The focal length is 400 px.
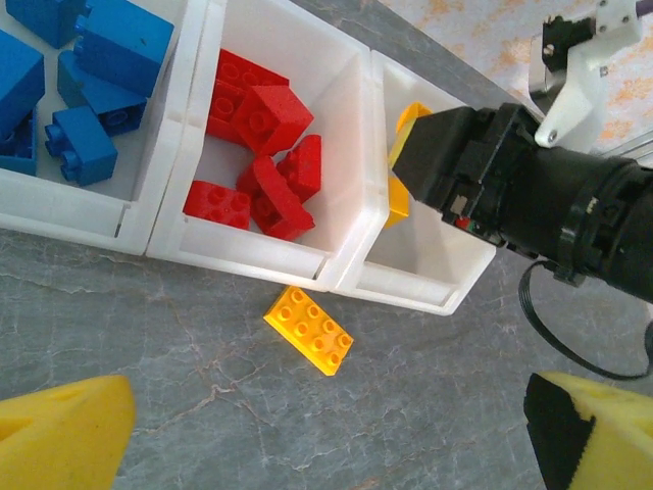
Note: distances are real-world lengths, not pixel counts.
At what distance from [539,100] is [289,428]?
249 millimetres

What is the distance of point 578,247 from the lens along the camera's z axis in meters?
0.185

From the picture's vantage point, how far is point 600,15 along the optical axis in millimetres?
199

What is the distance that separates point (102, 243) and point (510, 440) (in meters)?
0.376

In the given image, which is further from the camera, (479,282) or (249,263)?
(479,282)

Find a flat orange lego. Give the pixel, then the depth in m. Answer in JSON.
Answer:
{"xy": [308, 329], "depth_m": 0.280}

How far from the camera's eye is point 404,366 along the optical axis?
0.328m

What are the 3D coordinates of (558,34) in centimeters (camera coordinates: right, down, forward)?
(12.6, -11.3, 21.2)

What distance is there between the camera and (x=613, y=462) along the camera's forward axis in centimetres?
6.6

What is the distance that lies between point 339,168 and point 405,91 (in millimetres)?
105

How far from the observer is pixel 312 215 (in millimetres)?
298

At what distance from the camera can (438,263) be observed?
1.136 feet

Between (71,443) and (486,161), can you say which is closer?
(71,443)

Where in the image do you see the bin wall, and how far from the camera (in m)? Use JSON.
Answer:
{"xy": [357, 246], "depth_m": 0.261}

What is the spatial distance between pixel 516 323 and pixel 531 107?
1.295 ft

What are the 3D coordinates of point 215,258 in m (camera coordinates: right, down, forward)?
(-0.061, 0.007, 0.233)

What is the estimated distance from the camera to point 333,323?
0.288m

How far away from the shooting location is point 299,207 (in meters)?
0.276

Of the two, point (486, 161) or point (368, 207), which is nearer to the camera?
point (486, 161)
